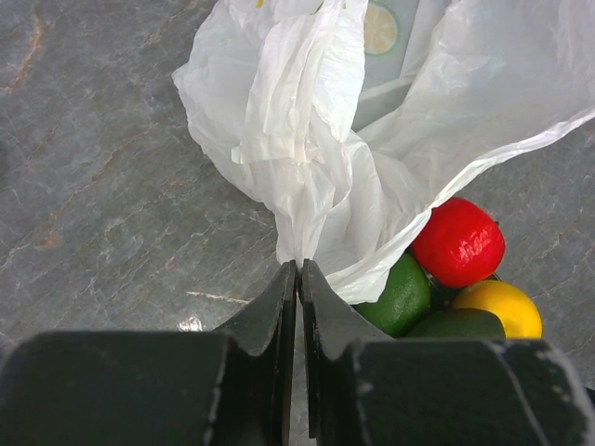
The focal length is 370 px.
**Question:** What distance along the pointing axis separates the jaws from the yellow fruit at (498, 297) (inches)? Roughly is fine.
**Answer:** 3 inches

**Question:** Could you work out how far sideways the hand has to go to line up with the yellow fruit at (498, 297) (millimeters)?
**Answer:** right: 173 millimeters

